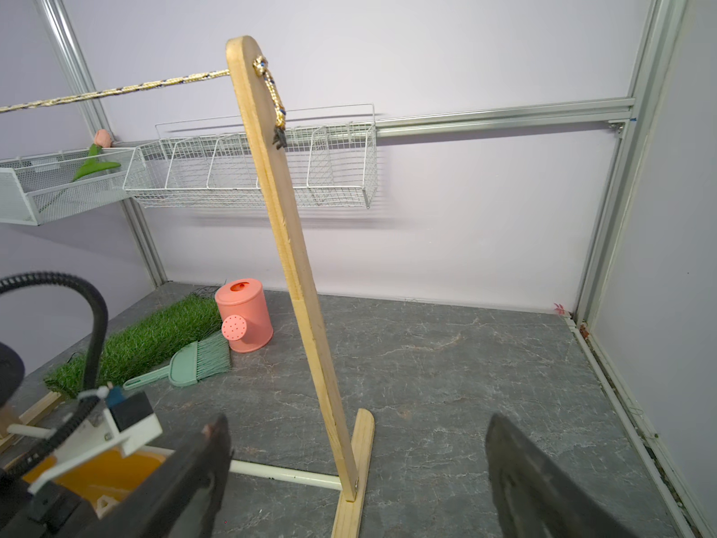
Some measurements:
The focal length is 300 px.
<question>Say which is nearer to the lens: point (379, 215) or point (274, 388). Tell me briefly.</question>
<answer>Point (274, 388) is closest.</answer>
<question>how far away is point (689, 93) from the camera in this shot
Give it in cm. Tell me briefly.</question>
<answer>Around 41.4 centimeters.</answer>
<question>Which of point (178, 287) and point (296, 77) is at the front, depth-wise? Tell me briefly.</question>
<answer>Looks like point (296, 77).</answer>
